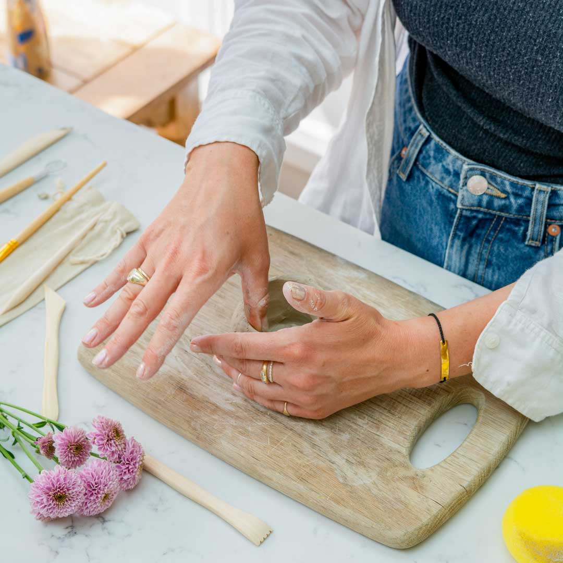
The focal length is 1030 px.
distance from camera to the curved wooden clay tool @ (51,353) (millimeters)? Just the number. 793
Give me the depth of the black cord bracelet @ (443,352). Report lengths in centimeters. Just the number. 74.9
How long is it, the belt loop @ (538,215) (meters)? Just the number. 0.050
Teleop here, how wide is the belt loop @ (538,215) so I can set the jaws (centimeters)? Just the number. 1.3
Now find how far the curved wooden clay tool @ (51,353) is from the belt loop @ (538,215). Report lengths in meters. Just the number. 0.405
